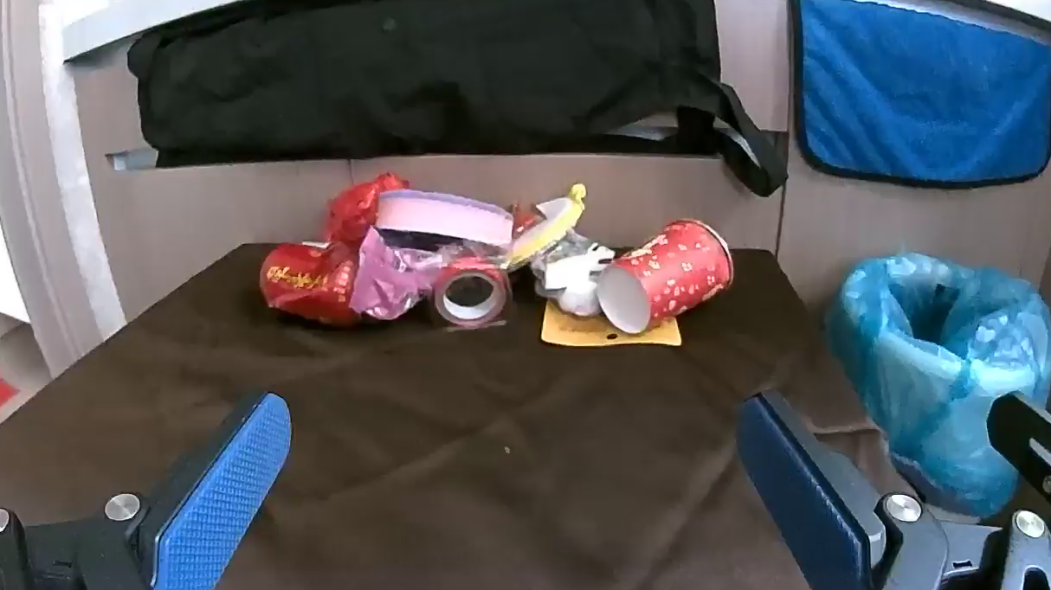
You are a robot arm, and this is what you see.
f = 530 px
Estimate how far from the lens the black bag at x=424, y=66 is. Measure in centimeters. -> Around 47.6cm
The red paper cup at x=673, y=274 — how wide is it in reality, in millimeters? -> Around 54mm
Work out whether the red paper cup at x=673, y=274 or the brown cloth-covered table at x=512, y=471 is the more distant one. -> The red paper cup
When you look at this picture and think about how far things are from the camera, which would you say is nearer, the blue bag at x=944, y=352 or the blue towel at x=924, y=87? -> The blue bag
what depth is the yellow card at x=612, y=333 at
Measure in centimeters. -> Around 37.0cm
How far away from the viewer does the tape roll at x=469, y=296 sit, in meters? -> Around 0.393m
